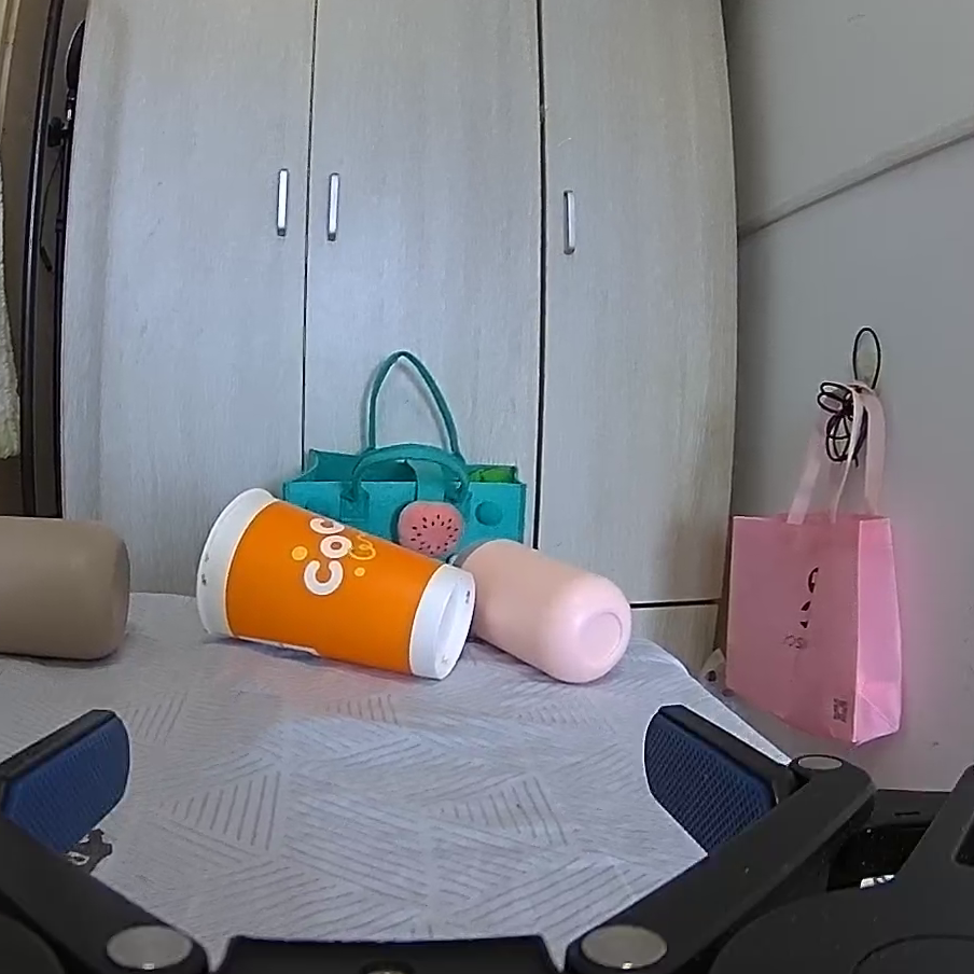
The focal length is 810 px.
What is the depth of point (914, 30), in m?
0.671
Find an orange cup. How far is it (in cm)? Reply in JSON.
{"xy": [293, 579], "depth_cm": 41.4}
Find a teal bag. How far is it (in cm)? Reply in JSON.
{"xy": [364, 490], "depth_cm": 94.4}
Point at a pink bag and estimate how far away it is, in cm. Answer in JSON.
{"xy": [814, 608], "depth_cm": 89.0}
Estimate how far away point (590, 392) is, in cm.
117.9
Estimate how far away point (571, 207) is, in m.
1.127
